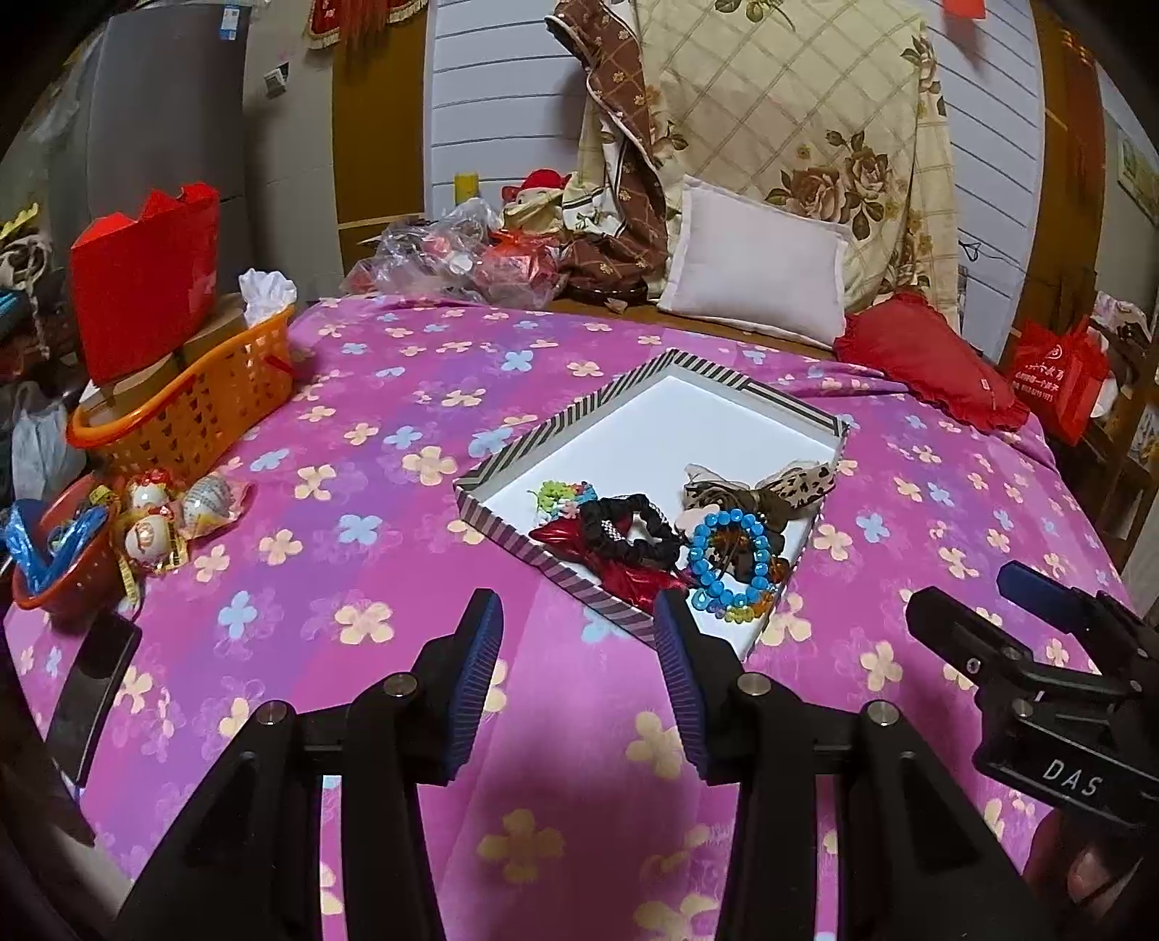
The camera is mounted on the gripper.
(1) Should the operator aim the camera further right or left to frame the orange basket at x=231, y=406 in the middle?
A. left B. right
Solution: A
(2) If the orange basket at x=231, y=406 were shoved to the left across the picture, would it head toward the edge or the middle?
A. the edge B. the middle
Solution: A
